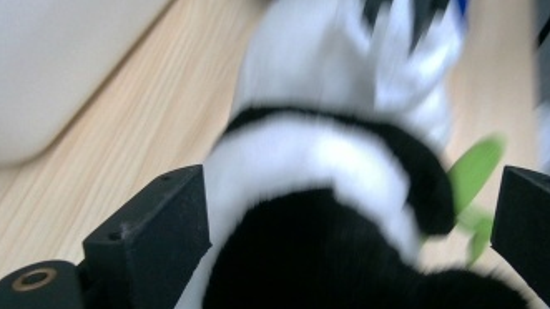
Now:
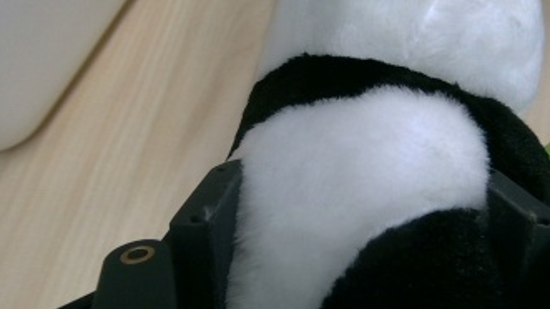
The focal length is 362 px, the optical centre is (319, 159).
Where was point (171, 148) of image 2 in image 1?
[163, 168]
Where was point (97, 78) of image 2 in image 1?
[103, 107]
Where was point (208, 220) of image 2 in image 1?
on the gripper
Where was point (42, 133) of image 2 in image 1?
[51, 151]
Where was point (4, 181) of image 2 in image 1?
[13, 192]
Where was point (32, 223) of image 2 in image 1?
[34, 229]
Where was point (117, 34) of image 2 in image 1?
[124, 71]
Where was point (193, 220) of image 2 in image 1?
on the gripper
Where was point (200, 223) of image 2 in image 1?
on the gripper
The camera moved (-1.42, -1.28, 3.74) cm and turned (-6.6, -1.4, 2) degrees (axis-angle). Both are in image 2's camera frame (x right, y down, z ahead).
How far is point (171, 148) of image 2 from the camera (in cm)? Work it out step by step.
Same point in image 1: (163, 168)
Lens distortion: small
With the camera's turn undone = (163, 168) rotated by (6.6, 1.4, -2) degrees = (173, 132)
Disparity in y = 132 − 148 = -16 px
Pixels from centre = 132 − 159 = -27 px
Depth = (focal length × move down − pixels from centre × move ahead) ÷ disparity = (362 × (-1.28) − (-27) × 3.74) ÷ (-16) = (-463.36 − (-100.98)) ÷ (-16) = -362.38 ÷ (-16) = 22.6 cm
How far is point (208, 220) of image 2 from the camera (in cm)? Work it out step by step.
Same point in image 1: it moves with the camera, so can't triangulate
Depth ≈ 7.3 cm
